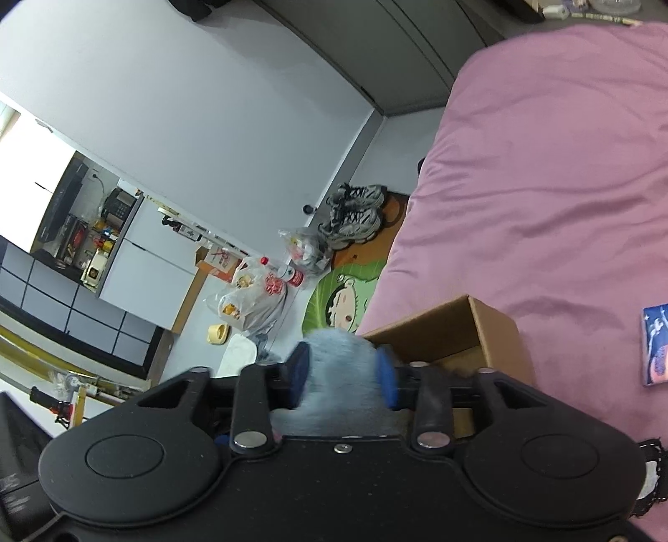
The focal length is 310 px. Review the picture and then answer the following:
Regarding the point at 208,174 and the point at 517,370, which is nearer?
the point at 517,370

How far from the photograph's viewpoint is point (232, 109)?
993mm

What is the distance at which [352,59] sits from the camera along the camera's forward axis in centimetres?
110.5

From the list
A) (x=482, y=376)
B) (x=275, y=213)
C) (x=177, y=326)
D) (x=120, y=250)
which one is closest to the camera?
(x=482, y=376)

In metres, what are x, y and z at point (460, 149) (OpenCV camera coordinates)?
(0.134, -0.144, 0.318)

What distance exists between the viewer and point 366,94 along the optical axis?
4.246ft

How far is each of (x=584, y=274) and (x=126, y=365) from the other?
9.958ft

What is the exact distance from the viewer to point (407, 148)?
1.167 m

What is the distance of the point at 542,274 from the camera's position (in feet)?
0.678

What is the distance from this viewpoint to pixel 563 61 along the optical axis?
0.239 meters

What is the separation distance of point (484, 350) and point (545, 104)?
11.50 inches

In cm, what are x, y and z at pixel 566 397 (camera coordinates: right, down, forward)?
(15.2, 8.4, 16.0)

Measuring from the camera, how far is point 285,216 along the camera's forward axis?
47.81 inches

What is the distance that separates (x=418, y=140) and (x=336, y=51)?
1.759ft

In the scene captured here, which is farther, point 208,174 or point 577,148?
point 208,174

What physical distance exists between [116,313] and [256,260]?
1.805 meters

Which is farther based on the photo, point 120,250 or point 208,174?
point 120,250

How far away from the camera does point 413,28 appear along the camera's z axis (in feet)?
2.671

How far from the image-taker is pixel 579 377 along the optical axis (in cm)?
15.9

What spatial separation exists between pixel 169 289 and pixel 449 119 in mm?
2186

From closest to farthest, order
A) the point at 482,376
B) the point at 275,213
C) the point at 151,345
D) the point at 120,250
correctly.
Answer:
1. the point at 482,376
2. the point at 275,213
3. the point at 120,250
4. the point at 151,345

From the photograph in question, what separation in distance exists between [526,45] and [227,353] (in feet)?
5.106

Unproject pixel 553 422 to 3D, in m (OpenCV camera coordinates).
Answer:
(0.049, 0.034, 0.054)
